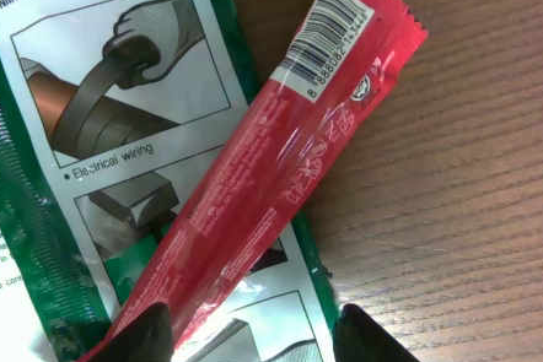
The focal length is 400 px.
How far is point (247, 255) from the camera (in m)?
0.11
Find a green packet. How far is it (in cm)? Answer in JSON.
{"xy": [57, 85], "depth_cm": 10.7}
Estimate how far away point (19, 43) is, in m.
0.11
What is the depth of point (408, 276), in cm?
12.1
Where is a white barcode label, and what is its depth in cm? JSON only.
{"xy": [335, 23], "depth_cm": 10.0}
